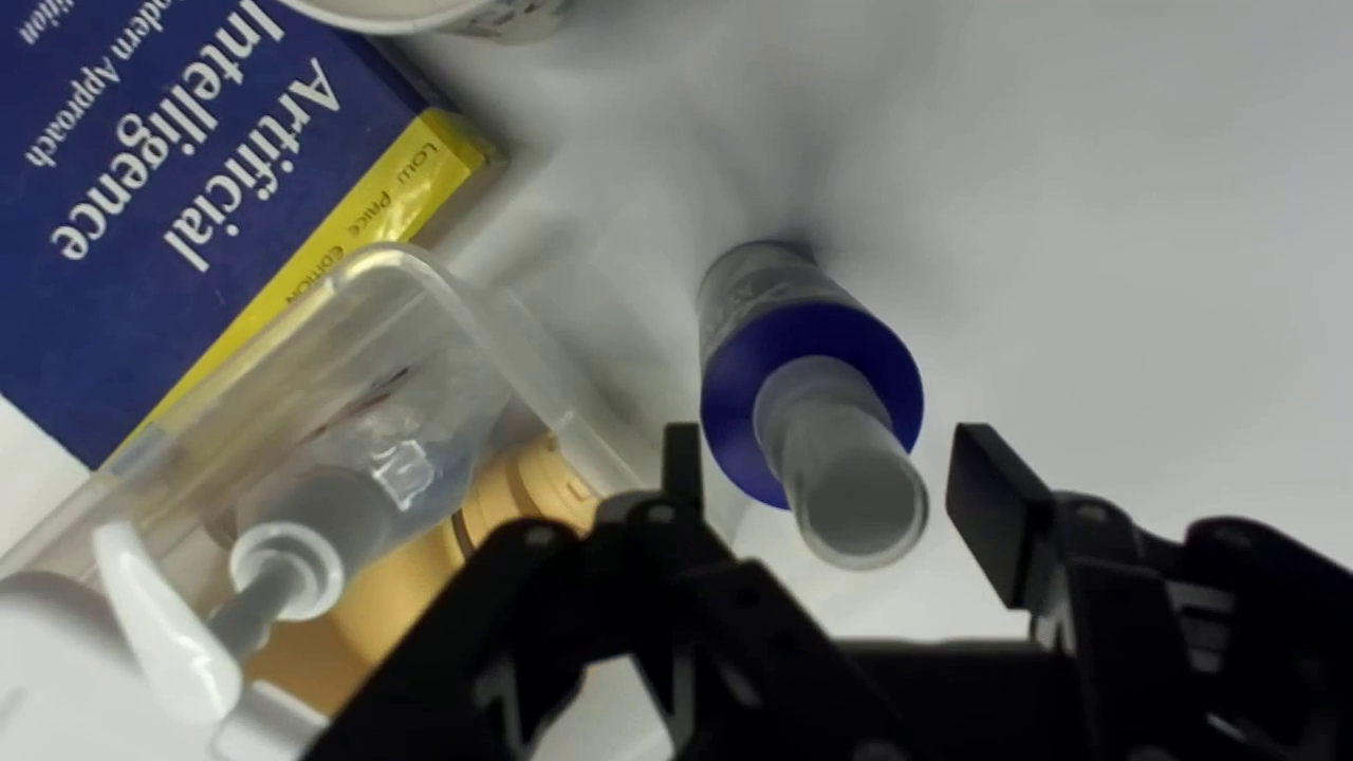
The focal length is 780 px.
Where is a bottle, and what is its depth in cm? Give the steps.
Location: (810, 378)
Edge pixels: (740, 487), (884, 325)
Apparent size = sqrt((884 - 740)^2 + (487 - 325)^2) = 217 px
Actual size: about 4.7 cm
Distance = focal length * actual size / apparent size = 780 * 4.7 / 217 = 16.9 cm
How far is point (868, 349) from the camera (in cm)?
16.5
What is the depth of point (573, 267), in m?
0.295
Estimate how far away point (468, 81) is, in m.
0.276
